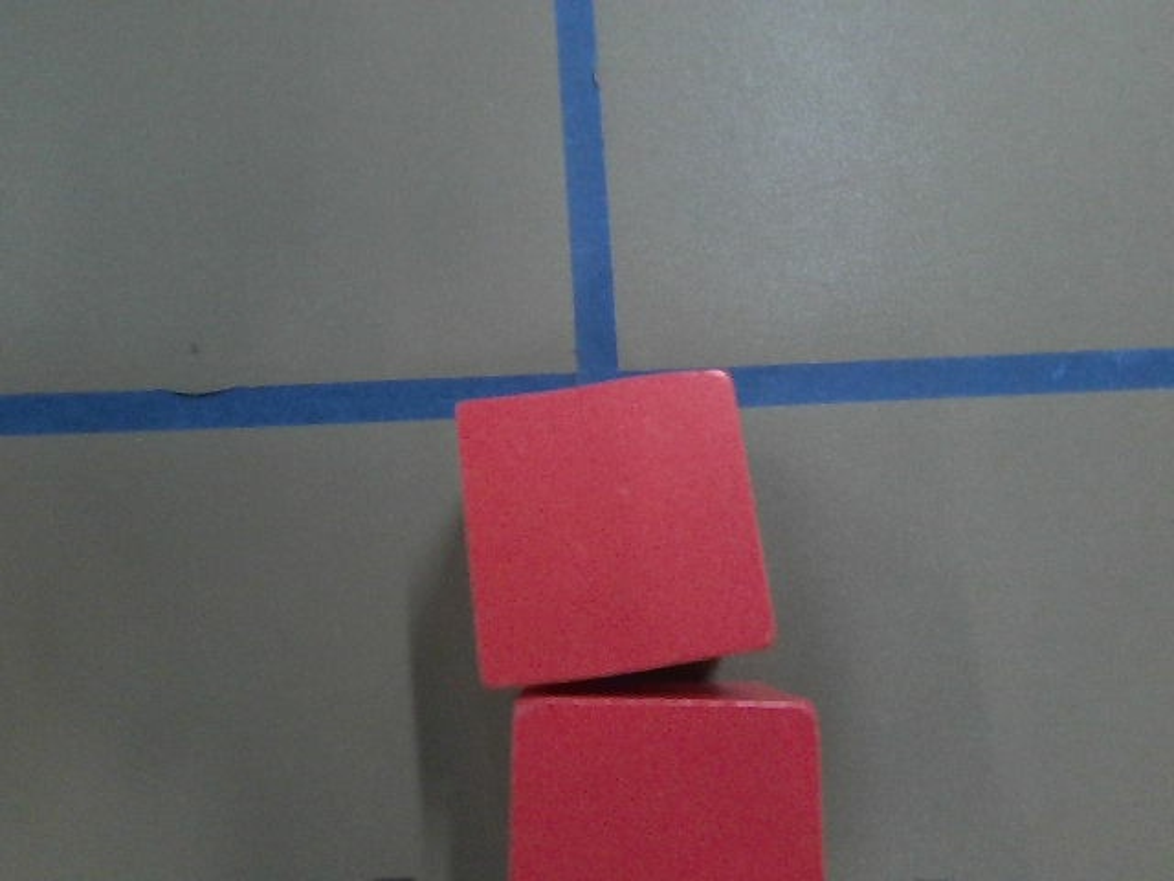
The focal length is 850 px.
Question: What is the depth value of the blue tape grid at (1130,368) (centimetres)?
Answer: 20.2cm from the camera.

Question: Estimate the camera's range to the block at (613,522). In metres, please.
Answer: 0.147m from the camera.

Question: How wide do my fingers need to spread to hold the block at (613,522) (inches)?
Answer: 2.0in or so.

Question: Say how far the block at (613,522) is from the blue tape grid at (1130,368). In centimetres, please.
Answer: Approximately 14.1cm.

